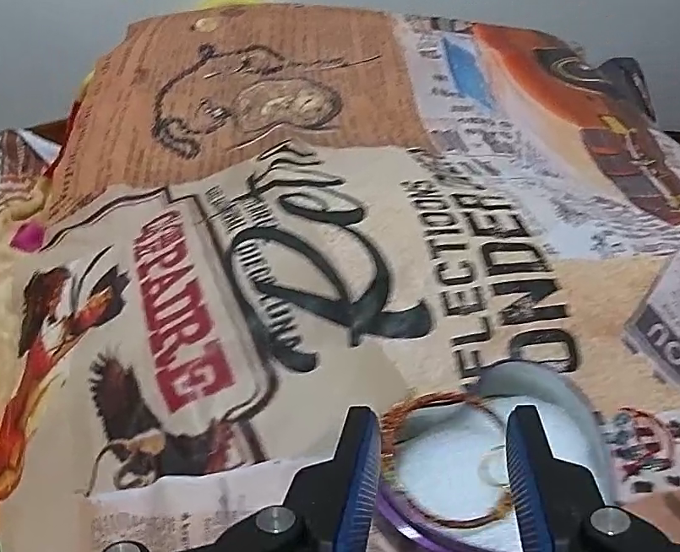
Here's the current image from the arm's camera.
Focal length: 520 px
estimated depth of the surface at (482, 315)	10.7 inches
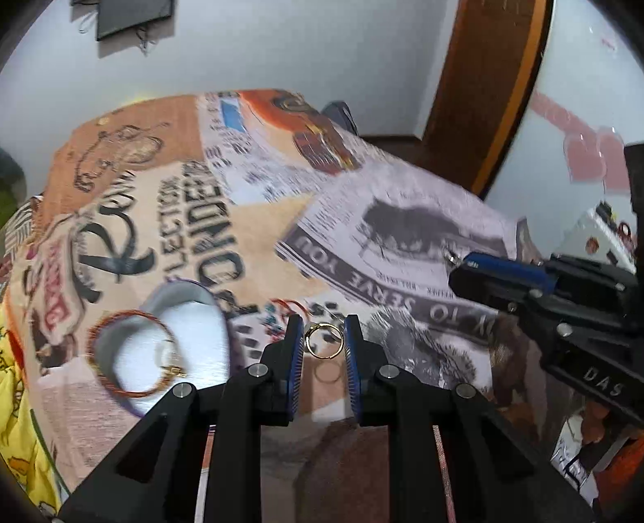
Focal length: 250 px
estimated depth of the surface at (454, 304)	7.5 inches
